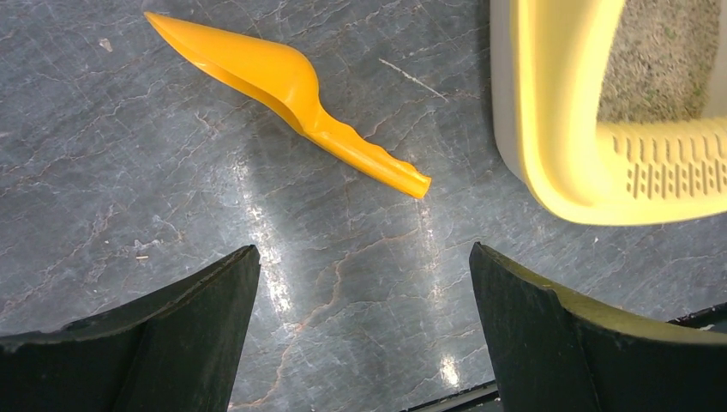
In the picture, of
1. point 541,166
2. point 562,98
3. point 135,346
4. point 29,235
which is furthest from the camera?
point 29,235

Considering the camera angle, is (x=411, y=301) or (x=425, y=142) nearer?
(x=425, y=142)

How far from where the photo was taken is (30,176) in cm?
26.9

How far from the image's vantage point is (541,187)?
0.257 m

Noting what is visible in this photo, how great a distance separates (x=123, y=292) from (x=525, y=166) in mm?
324

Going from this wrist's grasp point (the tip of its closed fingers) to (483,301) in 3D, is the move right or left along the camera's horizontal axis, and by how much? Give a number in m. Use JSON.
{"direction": "right", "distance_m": 0.043}

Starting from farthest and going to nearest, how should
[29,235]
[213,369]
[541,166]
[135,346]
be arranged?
[29,235] → [541,166] → [213,369] → [135,346]

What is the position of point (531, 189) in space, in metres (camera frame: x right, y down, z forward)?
(0.115, -0.012, 0.261)

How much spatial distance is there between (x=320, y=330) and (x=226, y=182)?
0.156m

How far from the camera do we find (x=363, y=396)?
36.1cm

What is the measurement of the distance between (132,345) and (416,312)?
1.012ft

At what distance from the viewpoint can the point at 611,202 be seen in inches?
10.19

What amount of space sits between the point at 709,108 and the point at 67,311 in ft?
2.050

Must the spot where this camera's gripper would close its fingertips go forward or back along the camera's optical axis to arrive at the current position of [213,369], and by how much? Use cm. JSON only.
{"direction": "back", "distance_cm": 4.3}

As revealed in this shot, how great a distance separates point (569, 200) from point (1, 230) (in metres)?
0.414

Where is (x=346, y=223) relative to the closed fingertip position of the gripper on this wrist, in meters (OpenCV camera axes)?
(-0.018, -0.004, 0.175)

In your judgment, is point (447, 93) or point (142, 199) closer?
point (142, 199)

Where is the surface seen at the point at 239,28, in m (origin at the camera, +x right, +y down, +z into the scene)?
(-0.098, -0.135, 0.278)

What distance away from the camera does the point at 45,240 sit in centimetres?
27.9

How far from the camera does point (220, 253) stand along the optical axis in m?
0.307

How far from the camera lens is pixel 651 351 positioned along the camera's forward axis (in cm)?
5.4

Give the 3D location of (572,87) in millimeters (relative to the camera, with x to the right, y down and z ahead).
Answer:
(119, -70, 216)

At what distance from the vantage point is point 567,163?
238mm

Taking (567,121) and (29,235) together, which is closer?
(567,121)

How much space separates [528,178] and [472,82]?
11.2 cm

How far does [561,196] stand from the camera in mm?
259

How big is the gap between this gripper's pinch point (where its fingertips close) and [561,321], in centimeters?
8.2
